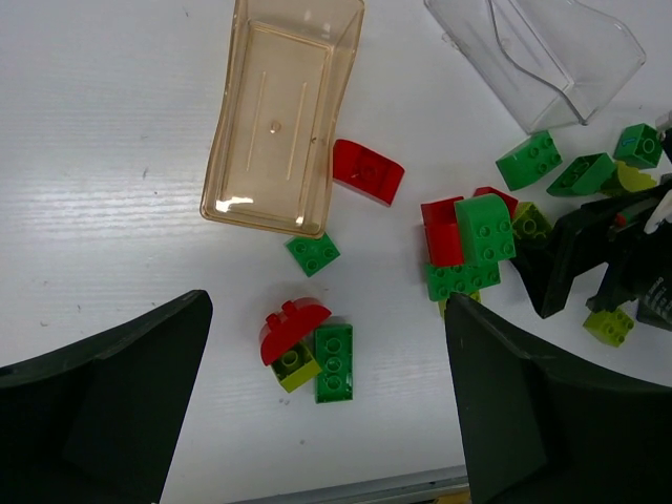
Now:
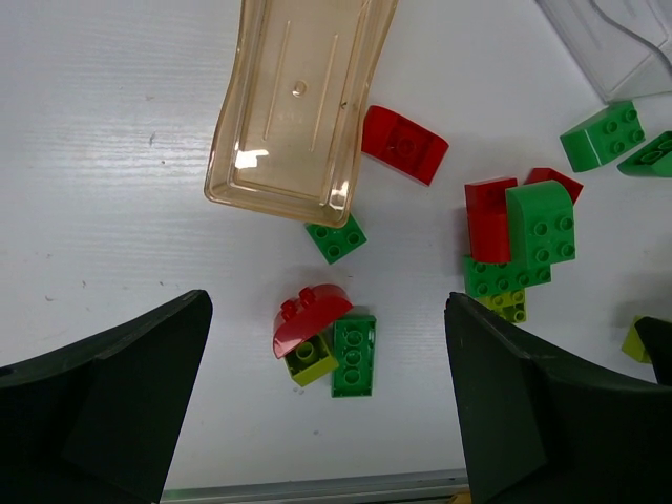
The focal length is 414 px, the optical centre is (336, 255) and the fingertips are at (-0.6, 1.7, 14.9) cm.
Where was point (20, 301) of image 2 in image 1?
[14, 328]
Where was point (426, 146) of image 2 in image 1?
[386, 171]
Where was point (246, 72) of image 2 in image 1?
[230, 114]
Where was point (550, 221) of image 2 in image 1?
[492, 224]
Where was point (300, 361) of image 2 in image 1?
[286, 367]
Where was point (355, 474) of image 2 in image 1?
[341, 481]
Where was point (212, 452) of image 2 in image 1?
[203, 469]
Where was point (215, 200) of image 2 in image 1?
[208, 217]
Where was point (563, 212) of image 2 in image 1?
[502, 217]
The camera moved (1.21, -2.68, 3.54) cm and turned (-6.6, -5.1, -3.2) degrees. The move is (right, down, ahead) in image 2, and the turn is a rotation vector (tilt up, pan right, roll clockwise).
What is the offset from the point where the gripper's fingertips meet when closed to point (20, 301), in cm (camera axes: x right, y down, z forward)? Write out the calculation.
Same point in image 1: (14, 328)
Lens distortion: small
Without the rotation = (14, 328) rotated by (6.6, 5.1, 3.2) degrees = (70, 261)
Disparity in x = 70 - 20 = 50 px
Pixels from centre = 70 - 336 = -266 px
Depth = (focal length × move right - pixels from centre × move ahead) / disparity = (414 × 1.21 - (-266) × 3.54) / 50 = (500.94 - (-941.64)) / 50 = 1442.58 / 50 = 28.9 cm
Right of the camera ≈ -22.4 cm
Down from the camera ≈ 3.2 cm
From the fingertips = (right, down, depth) - fingertips = (-22.4, 3.2, 28.9) - (-0.6, 1.7, 14.9) = (-21.8, 1.5, 14.0) cm
Between the fingers? no
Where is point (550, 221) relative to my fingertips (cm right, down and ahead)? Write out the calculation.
Same point in image 1: (492, 224)
Lens distortion: small
Without the rotation = (492, 224) rotated by (6.6, 5.1, 3.2) degrees = (541, 184)
Disparity in y = 184 - 221 = -37 px
Pixels from centre = 184 - 255 = -71 px
Depth = (focal length × move down - pixels from centre × move ahead) / disparity = (414 × (-2.68) - (-71) × 3.54) / (-37) = (-1109.52 - (-251.34)) / (-37) = -858.18 / (-37) = 23.2 cm
Right of the camera = (x - centre x) × depth / focal length = (550 - 336) × 23.2 / 414 = 12.0 cm
Down from the camera = (y - centre y) × depth / focal length = (221 - 255) × 23.2 / 414 = -1.9 cm
From the fingertips = (right, down, depth) - fingertips = (12.0, -1.9, 23.2) - (-0.6, 1.7, 14.9) = (12.6, -3.6, 8.3) cm
Between the fingers? no
